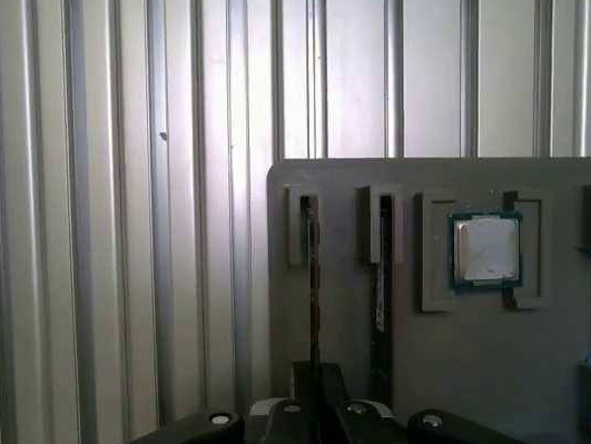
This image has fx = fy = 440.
The z-distance from the camera to the surface at (568, 249) is 22.7 centimetres.
Straight-line distance, the tray at (549, 347) to the surface at (348, 302): 10.9 centimetres.
The camera is separated from the tray at (549, 347) by 22.7 centimetres.
In the real scene, the surface at (580, 392) and the surface at (568, 249) are separated by 7.5 centimetres, point to point.
The table at (95, 247) lies at a distance from the surface at (552, 333) of about 23.8 centimetres.
The vector from the processor at (486, 247) to the surface at (567, 238) has a length of 5.0 centimetres.
From where the picture was taken, the table at (95, 247) is about 21.5 centimetres away.
Along the camera's viewing axis, the processor at (486, 247) is 21.1 centimetres out.
